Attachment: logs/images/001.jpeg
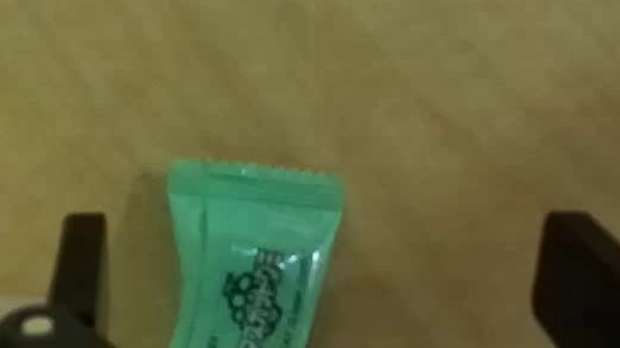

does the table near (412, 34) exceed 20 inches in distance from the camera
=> Nope
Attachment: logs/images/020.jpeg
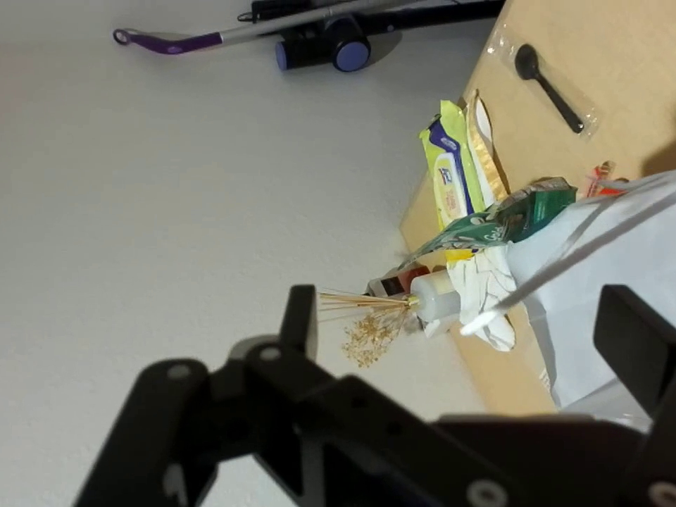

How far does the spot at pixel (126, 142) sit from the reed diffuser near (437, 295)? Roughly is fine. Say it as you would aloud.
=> Twenty-seven inches
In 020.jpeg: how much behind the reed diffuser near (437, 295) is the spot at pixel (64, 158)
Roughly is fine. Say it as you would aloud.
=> Eight inches
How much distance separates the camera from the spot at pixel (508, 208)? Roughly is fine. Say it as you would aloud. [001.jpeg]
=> Eight inches
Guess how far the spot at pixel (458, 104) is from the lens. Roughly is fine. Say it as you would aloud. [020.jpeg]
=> Thirty-two inches
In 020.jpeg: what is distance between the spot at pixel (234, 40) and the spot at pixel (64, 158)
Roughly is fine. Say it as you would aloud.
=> Nineteen inches
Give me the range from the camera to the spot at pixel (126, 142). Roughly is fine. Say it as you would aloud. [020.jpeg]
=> Forty-two inches
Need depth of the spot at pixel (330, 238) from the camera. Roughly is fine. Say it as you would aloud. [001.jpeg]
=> Seven inches
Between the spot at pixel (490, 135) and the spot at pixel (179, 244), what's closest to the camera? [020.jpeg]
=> The spot at pixel (490, 135)
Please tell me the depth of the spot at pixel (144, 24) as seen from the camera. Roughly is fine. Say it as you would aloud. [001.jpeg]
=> Seven inches
